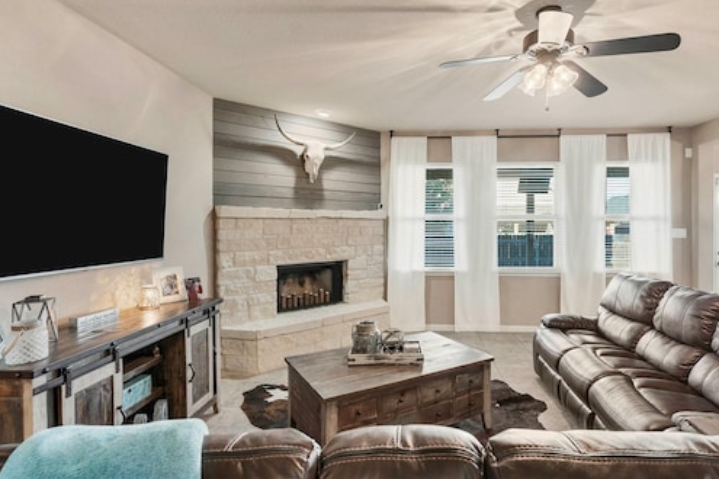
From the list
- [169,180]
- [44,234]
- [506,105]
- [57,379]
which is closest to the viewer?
[57,379]

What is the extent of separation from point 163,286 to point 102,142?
1065mm

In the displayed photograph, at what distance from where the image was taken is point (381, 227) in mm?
5081

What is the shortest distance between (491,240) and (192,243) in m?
3.42

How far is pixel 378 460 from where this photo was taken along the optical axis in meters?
0.76

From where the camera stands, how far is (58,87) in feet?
7.79

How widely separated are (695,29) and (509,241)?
10.1 feet

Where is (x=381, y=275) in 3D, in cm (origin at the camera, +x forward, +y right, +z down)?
(508, 30, 46)

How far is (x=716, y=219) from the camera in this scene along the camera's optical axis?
4.58 meters

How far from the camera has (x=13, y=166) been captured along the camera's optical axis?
1953 millimetres

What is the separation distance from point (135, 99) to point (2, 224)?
1385 millimetres

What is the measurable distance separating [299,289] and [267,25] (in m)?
2.82

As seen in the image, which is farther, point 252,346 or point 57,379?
point 252,346

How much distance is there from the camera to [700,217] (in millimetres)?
4518

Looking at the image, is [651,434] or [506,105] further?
[506,105]

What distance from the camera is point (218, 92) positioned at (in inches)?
148

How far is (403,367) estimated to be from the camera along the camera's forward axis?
95.3 inches

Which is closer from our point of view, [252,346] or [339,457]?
[339,457]

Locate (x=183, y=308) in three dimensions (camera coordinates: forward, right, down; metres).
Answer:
(2.85, -1.19, 0.48)

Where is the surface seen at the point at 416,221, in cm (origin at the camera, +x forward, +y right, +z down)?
(510, 75, -23)

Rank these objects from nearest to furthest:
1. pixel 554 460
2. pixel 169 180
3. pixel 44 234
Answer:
1. pixel 554 460
2. pixel 44 234
3. pixel 169 180

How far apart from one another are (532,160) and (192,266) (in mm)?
4119

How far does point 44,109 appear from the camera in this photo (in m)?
2.29
